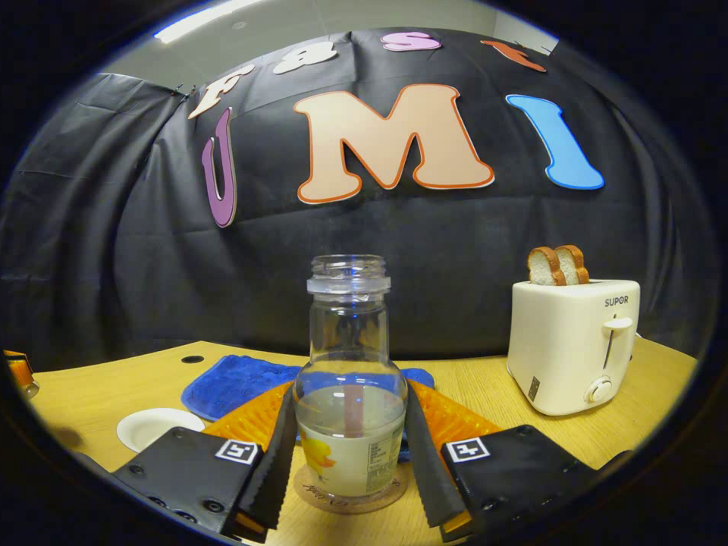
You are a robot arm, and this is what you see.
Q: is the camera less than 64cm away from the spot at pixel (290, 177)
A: Yep
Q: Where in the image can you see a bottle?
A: (351, 364)
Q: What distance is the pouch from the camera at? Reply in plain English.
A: I can't see the pouch here.
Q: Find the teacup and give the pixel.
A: I can't spot any teacup.
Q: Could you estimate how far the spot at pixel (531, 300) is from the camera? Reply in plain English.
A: The spot at pixel (531, 300) has a depth from the camera of 25.8cm.
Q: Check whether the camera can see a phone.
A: Nope
